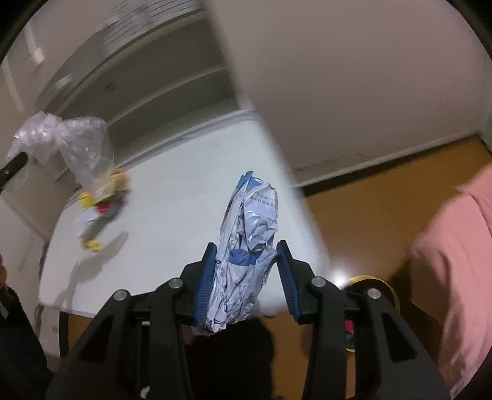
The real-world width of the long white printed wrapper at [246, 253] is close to 34 mm.
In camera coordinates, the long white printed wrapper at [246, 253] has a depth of 106 mm.
